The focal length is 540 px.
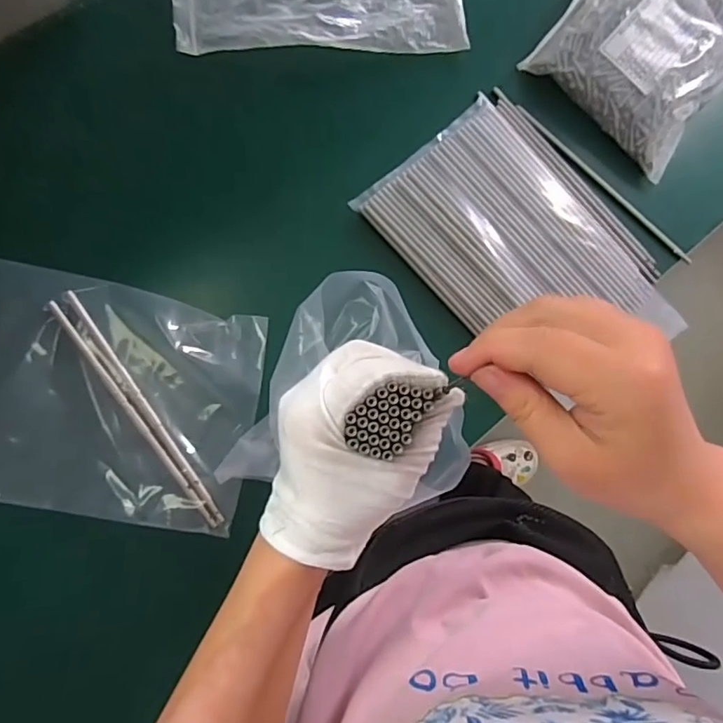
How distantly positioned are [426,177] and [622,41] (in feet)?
0.801

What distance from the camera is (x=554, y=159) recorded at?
0.554m

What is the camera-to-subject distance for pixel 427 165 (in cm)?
53.3

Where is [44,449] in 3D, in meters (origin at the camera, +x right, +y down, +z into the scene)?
(-0.270, 0.075, 0.479)

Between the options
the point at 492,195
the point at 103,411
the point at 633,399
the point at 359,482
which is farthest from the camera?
the point at 492,195

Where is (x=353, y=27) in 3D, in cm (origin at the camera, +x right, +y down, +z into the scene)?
(-0.7, -33.7, 54.2)

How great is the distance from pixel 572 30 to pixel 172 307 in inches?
19.22

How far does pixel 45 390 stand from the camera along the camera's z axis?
484mm

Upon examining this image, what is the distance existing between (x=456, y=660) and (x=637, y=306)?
1.310 feet

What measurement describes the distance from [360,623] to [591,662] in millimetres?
148

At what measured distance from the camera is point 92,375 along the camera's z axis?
0.489m

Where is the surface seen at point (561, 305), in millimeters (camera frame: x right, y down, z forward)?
(83, -23, 219)

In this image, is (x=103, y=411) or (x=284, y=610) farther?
(x=103, y=411)

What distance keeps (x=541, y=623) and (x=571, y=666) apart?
4.5 centimetres

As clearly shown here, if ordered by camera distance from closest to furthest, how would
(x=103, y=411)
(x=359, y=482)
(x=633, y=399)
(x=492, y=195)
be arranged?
(x=633, y=399) < (x=359, y=482) < (x=103, y=411) < (x=492, y=195)

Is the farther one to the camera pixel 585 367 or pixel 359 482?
pixel 359 482

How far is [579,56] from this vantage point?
537 millimetres

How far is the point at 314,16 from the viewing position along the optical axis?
0.534 metres

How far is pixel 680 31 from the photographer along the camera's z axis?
53.7 centimetres

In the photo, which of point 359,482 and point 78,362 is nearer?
point 359,482

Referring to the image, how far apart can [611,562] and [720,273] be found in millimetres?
1515

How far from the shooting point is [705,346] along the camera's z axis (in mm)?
1690

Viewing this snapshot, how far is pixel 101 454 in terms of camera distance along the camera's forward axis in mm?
488
